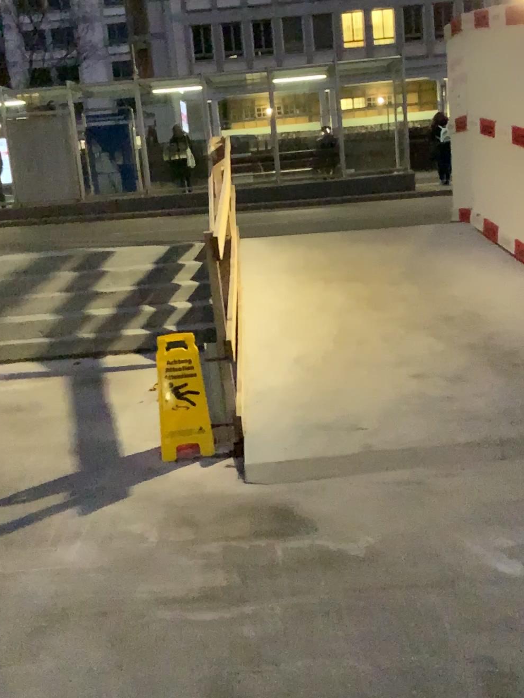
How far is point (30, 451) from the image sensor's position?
4645 millimetres

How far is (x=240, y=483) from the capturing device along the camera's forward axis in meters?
3.84

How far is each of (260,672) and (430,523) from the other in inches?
43.7

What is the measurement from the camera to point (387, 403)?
4558 millimetres

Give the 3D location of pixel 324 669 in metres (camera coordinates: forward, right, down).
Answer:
(2.46, 0.18, 0.93)

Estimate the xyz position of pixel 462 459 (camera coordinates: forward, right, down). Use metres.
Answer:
(3.87, 0.93, 0.51)

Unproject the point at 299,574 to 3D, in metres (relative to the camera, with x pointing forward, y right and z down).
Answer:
(3.02, 0.14, 0.80)

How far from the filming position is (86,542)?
3418 mm

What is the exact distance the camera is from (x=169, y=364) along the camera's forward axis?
4515 mm

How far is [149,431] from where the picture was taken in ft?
15.6

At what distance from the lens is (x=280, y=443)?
418cm

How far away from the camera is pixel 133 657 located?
2604mm

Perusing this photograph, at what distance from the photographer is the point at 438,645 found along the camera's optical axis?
2.52 meters
